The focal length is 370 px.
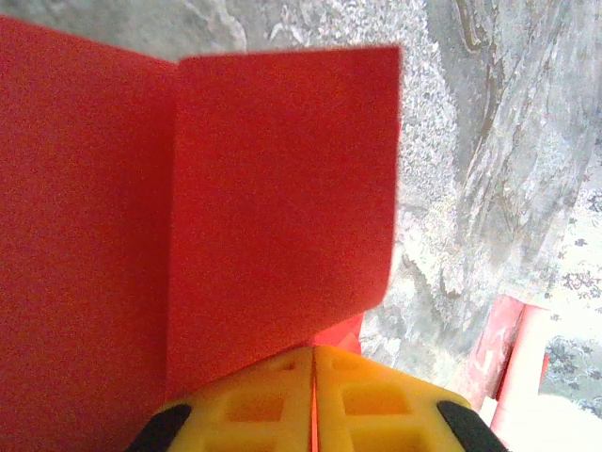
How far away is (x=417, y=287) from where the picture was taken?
14.0 cm

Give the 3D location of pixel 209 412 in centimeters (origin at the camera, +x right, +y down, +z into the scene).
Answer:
(-1.6, 3.1, 6.1)

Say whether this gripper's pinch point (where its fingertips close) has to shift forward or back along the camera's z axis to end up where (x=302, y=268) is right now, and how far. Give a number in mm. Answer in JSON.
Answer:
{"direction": "back", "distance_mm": 21}

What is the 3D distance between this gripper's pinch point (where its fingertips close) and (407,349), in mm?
71

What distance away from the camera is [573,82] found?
0.255 meters

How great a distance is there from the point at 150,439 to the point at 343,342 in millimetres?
61

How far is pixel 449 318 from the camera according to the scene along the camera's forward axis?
182 millimetres

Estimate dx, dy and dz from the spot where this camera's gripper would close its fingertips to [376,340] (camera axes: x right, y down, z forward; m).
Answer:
(0.023, 0.004, 0.033)

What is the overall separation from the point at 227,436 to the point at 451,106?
113 mm

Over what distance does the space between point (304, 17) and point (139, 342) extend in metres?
0.063

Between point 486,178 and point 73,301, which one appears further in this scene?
point 486,178

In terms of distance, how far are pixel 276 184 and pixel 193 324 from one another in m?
0.028

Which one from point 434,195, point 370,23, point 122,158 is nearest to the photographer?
point 122,158

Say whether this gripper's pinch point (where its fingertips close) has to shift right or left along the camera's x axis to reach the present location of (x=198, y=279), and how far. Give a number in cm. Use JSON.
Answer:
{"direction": "left", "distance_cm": 2.0}

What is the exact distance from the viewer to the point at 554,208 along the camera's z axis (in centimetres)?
33.6

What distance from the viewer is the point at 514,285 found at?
0.962 ft

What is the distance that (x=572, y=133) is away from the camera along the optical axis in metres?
0.305

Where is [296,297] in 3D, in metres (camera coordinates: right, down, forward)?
(-0.002, 0.014, 0.073)

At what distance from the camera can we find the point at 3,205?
42mm

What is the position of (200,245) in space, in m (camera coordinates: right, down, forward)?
(-0.017, 0.003, 0.061)

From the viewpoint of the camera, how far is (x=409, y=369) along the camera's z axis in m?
0.159

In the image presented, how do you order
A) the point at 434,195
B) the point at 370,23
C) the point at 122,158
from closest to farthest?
the point at 122,158, the point at 370,23, the point at 434,195

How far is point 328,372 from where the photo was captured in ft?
0.242

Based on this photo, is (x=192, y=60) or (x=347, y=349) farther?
(x=347, y=349)

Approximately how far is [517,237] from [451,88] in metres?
0.174

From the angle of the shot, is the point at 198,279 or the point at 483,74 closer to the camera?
the point at 198,279
